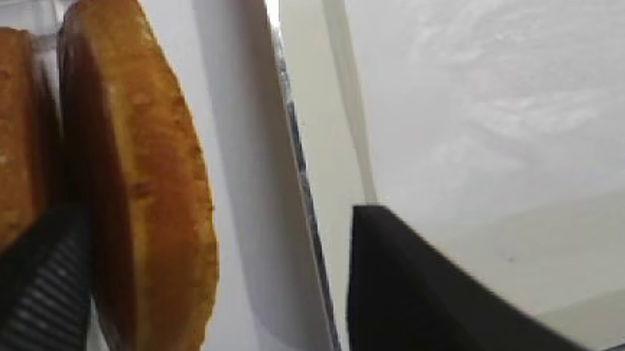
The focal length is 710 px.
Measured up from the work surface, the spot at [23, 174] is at 106 millimetres.
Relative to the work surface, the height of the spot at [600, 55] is 0 millimetres.
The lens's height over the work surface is 253 millimetres.
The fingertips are 133 millimetres off the work surface.
